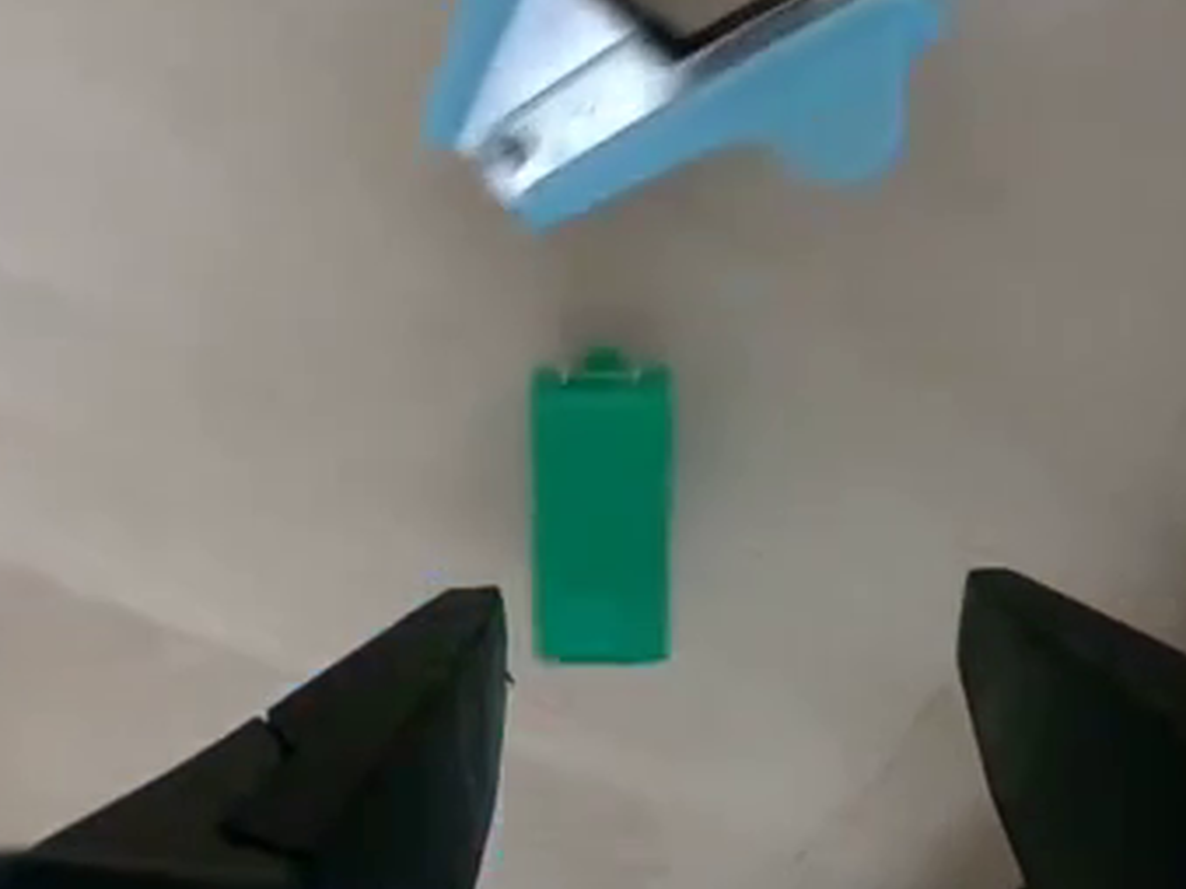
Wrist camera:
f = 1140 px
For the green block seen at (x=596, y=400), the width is 0.016 metres.
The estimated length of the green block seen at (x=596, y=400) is 0.040 metres.
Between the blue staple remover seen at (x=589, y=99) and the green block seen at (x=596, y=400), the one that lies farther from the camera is the green block.
